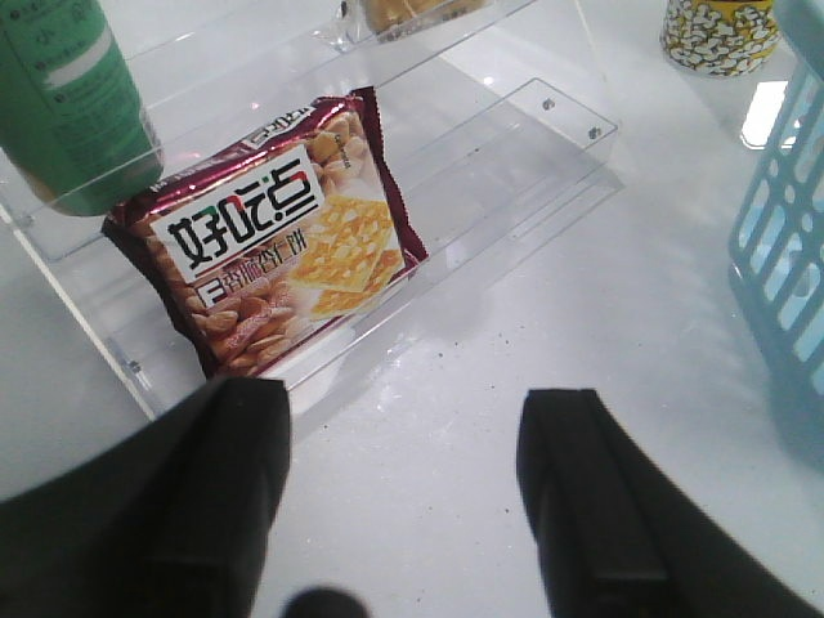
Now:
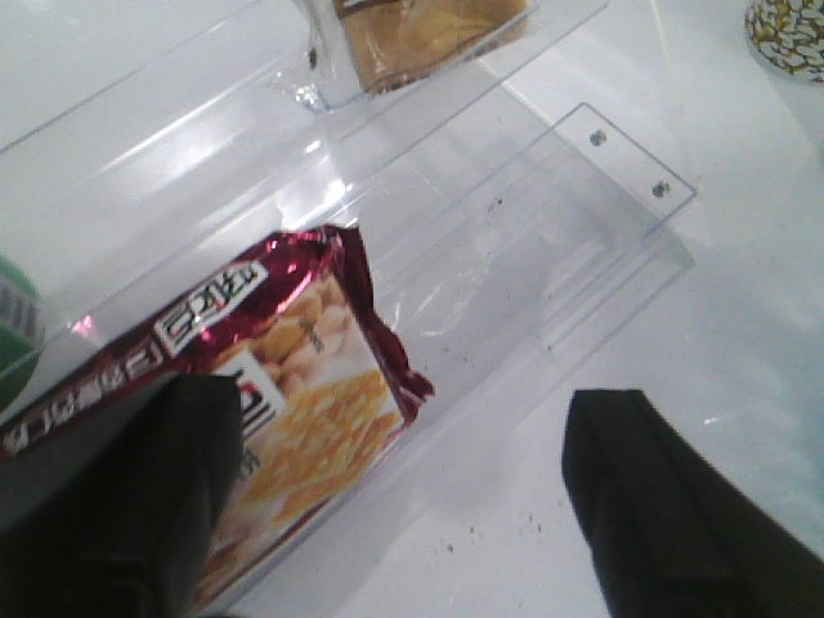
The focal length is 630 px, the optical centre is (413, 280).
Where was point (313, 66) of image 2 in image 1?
[344, 14]
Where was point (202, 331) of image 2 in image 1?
[274, 137]
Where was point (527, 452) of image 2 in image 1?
[498, 300]
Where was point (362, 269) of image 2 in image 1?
[375, 120]
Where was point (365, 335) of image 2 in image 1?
[377, 172]
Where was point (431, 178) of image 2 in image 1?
[428, 138]
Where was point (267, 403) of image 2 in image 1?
[312, 194]
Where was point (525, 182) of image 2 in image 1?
[498, 139]
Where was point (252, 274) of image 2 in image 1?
[306, 109]
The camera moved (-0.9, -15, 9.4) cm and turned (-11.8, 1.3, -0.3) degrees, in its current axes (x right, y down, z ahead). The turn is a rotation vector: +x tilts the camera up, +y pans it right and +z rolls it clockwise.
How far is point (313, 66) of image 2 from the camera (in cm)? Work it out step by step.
In image 1: (344, 14)
Lens distortion: small
Corrected for the turn = (344, 14) rotated by (11.8, -1.3, 0.3) degrees = (322, -158)
Disparity in y = -158 - 66 = -224 px
Pixels from centre = -158 - 280 = -438 px
Depth = (focal length * move down - pixels from centre * move ahead) / disparity = (630 * (-15) - (-438) * 9.4) / (-224) = (-9450 - (-4117.2)) / (-224) = -5332.8 / (-224) = 23.8 cm
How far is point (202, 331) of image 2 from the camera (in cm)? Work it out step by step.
In image 1: (274, 137)
Lens distortion: small
Corrected for the turn = (274, 137) rotated by (11.8, -1.3, 0.3) degrees = (249, -10)
Disparity in y = -10 - 331 = -341 px
Pixels from centre = -10 - 280 = -290 px
Depth = (focal length * move down - pixels from centre * move ahead) / disparity = (630 * (-15) - (-290) * 9.4) / (-341) = (-9450 - (-2726)) / (-341) = -6724 / (-341) = 19.7 cm
